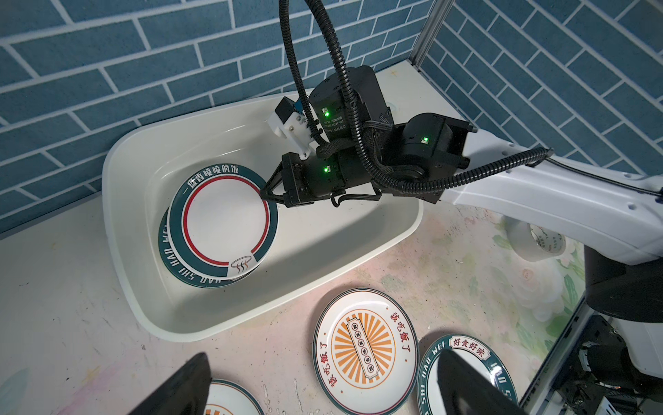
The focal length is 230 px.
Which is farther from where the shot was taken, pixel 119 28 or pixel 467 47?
pixel 467 47

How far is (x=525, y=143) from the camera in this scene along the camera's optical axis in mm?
627

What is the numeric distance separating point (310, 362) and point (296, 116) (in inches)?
13.81

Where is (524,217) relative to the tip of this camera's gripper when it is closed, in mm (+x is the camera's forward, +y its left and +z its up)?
(132, -199, 59)

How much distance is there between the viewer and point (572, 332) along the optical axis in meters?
0.47

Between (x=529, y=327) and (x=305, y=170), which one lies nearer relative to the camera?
(x=305, y=170)

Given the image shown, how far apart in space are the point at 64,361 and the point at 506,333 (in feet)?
2.39

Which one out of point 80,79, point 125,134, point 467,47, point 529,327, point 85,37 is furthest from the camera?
point 467,47

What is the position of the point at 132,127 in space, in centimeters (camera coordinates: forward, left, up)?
(38.2, 31.4, 15.4)

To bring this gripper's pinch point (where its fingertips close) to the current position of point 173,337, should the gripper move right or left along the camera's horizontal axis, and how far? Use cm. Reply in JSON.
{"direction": "left", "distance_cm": 17.6}

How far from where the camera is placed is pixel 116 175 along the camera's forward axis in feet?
1.12

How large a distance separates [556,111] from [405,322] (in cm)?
60.1

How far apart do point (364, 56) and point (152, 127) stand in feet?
1.71

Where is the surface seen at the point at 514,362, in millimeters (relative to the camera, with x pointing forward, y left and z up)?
(431, -359, -235)

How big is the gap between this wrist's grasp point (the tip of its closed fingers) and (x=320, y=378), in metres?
0.31

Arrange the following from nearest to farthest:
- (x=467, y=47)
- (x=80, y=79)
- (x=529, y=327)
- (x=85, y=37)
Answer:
(x=85, y=37)
(x=80, y=79)
(x=529, y=327)
(x=467, y=47)

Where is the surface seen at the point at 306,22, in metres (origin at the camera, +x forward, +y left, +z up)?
(0.431, 0.029, 0.355)

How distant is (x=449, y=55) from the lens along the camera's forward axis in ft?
2.22

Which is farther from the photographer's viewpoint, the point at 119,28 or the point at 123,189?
the point at 123,189

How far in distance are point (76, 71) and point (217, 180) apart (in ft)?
0.68

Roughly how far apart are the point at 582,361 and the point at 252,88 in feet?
2.65

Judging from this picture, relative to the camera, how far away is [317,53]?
19.61 inches

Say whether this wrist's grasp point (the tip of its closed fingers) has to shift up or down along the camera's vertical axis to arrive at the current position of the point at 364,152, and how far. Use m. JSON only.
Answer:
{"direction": "up", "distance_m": 0.121}

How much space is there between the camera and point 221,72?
404mm

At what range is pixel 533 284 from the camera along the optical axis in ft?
1.63

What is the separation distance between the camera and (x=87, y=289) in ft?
1.17

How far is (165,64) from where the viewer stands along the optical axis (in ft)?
1.12
